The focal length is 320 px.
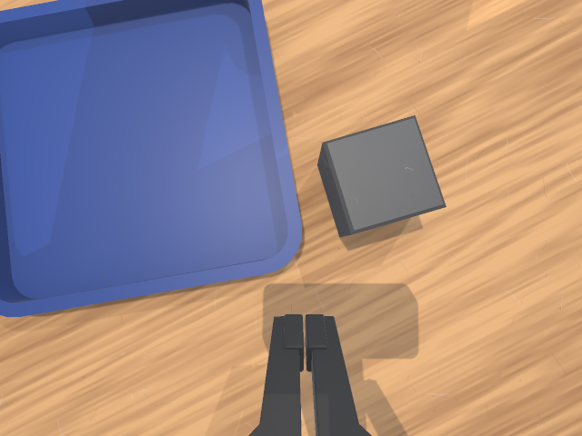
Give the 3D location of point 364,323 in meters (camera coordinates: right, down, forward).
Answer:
(0.039, 0.056, 0.167)

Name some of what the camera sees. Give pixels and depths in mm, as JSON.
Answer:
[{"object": "cube", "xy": [378, 176], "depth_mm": 132}, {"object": "tray", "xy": [138, 151], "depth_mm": 175}]

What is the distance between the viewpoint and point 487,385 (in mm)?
163

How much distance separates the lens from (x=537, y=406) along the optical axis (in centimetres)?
16.1

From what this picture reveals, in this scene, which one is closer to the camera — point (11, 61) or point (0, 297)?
point (0, 297)

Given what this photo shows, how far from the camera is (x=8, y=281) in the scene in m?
0.17

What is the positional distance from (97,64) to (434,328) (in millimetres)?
236

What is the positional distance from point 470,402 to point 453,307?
4.9cm

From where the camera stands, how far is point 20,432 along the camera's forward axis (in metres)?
0.17

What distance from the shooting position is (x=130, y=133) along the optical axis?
0.578ft

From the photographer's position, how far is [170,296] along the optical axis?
0.561 ft

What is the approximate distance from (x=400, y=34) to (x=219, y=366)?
209mm

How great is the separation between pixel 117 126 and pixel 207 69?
2.35 inches

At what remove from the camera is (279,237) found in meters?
0.17

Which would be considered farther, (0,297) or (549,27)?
(549,27)

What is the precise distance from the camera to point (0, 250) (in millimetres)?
167

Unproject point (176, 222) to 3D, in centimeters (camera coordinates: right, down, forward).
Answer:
(-6.2, 0.2, 17.1)
